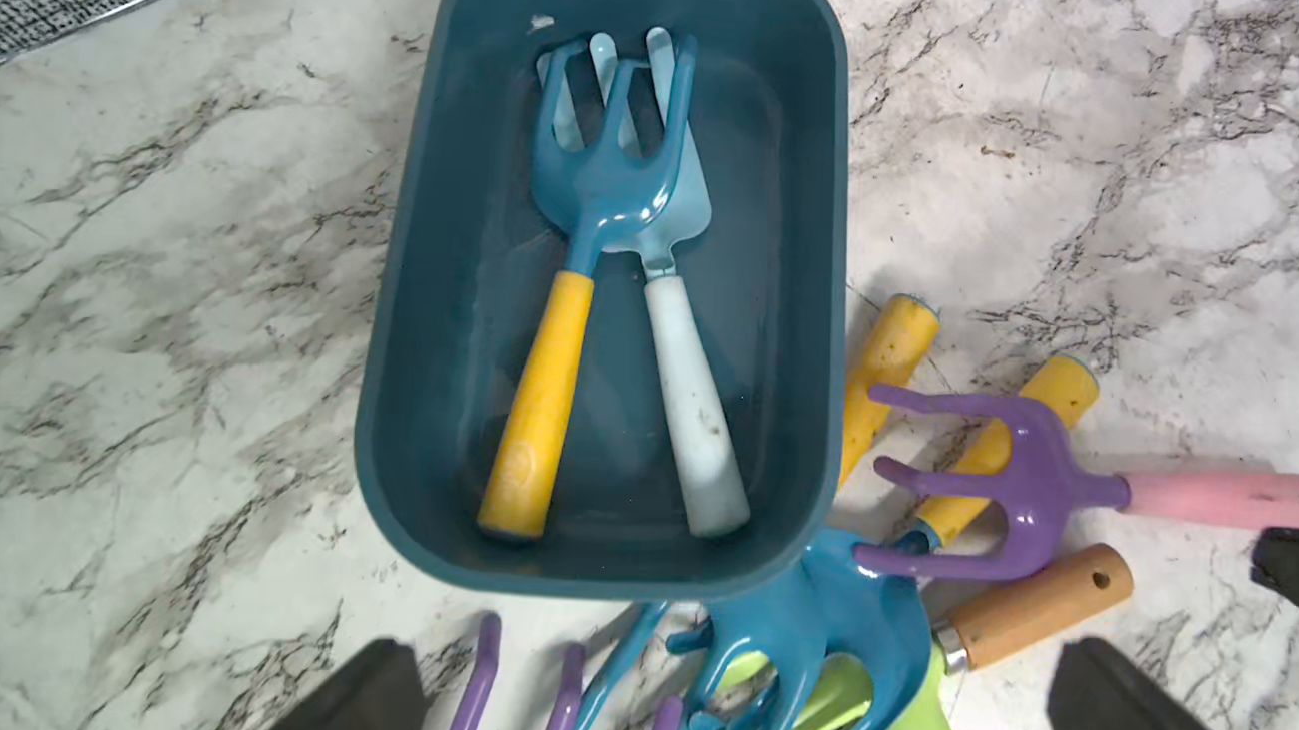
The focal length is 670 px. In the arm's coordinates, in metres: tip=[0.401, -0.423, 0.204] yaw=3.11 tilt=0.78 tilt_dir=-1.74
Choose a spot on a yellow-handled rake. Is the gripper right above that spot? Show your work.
Yellow-handled rake: pixel (545, 395)
Where the gripper would land: (668, 579)
Error right in the picture ≈ -0.047 m
Error up in the picture ≈ 0.059 m
Picture right, in the arm's axes = (cos(yaw), sin(yaw)) = (cos(3.11), sin(3.11)) = (-1.000, 0.032)
Picture up, in the arm's axes = (-sin(yaw), cos(yaw)) = (-0.032, -1.000)
Move = error right * picture right + error up * picture up = -0.047 * (-1.000, 0.032) + 0.059 * (-0.032, -1.000) = (0.045, -0.061) m
New position = tip + move = (0.401, -0.423) + (0.045, -0.061) = (0.446, -0.484) m
Length of the move = sqrt(0.045^2 + (-0.061)^2) = 0.076 m
Lined up (within 0.02 m)? 0.076 >= 0.02, so no
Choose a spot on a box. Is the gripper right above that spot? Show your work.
Box: pixel (420, 259)
Where the gripper would land: (668, 579)
Error right in the picture ≈ -0.092 m
Error up in the picture ≈ 0.100 m
Picture right, in the arm's axes = (cos(yaw), sin(yaw)) = (cos(3.11), sin(3.11)) = (-1.000, 0.032)
Picture up, in the arm's axes = (-sin(yaw), cos(yaw)) = (-0.032, -1.000)
Move = error right * picture right + error up * picture up = -0.092 * (-1.000, 0.032) + 0.100 * (-0.032, -1.000) = (0.089, -0.103) m
New position = tip + move = (0.401, -0.423) + (0.089, -0.103) = (0.490, -0.526) m
Length of the move = sqrt(0.089^2 + (-0.103)^2) = 0.136 m
Lined up (within 0.02 m)? 0.136 >= 0.02, so no
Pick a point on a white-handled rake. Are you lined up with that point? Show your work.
White-handled rake: pixel (695, 405)
Where the gripper would land: (668, 579)
Error right in the picture ≈ 0.011 m
Error up in the picture ≈ 0.057 m
Picture right, in the arm's axes = (cos(yaw), sin(yaw)) = (cos(3.11), sin(3.11)) = (-1.000, 0.032)
Picture up, in the arm's axes = (-sin(yaw), cos(yaw)) = (-0.032, -1.000)
Move = error right * picture right + error up * picture up = 0.011 * (-1.000, 0.032) + 0.057 * (-0.032, -1.000) = (-0.013, -0.057) m
New position = tip + move = (0.401, -0.423) + (-0.013, -0.057) = (0.388, -0.480) m
Length of the move = sqrt((-0.013)^2 + (-0.057)^2) = 0.058 m
Lined up (within 0.02 m)? 0.058 >= 0.02, so no
